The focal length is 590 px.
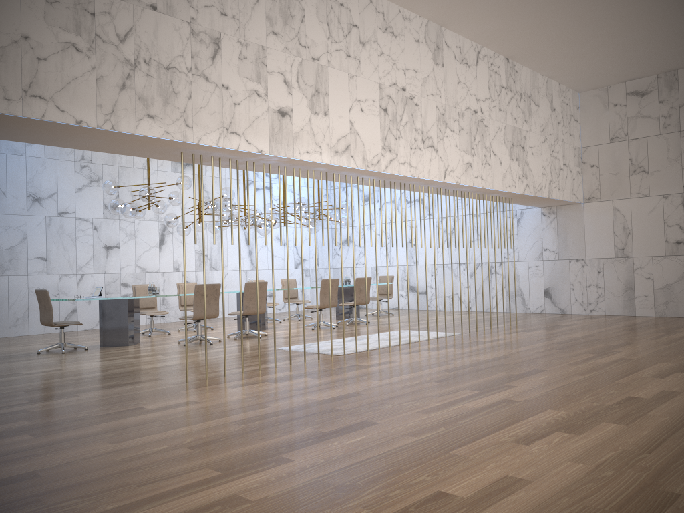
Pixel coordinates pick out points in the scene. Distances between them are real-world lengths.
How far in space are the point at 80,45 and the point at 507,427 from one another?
4.81 metres

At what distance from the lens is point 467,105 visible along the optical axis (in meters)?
9.95

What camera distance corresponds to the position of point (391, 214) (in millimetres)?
8813

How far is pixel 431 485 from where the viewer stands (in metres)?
3.07

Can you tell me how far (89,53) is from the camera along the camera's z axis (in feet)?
17.6

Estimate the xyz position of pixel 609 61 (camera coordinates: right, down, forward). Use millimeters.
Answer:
(5138, -3740, 11377)

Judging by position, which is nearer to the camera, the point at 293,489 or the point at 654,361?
the point at 293,489

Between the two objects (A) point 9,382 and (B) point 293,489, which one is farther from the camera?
(A) point 9,382

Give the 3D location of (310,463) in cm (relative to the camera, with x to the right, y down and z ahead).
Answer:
(-19, 122, 350)

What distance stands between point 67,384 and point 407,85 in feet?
19.8

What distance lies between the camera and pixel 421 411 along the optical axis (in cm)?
468

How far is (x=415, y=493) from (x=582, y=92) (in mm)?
12474

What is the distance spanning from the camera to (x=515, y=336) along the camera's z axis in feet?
31.1

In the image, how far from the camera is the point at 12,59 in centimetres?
489

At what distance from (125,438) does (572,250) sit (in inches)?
456

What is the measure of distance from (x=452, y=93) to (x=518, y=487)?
303 inches

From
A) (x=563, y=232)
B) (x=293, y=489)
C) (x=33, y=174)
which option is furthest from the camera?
(x=563, y=232)

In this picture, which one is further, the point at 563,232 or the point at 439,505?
the point at 563,232

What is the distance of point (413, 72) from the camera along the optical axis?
8894 millimetres

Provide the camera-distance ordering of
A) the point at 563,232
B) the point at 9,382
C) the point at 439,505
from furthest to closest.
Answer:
1. the point at 563,232
2. the point at 9,382
3. the point at 439,505

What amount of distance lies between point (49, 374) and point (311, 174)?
419cm

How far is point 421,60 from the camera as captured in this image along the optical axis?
9036mm

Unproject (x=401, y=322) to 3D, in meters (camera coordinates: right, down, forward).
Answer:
(1.26, 1.41, 12.60)
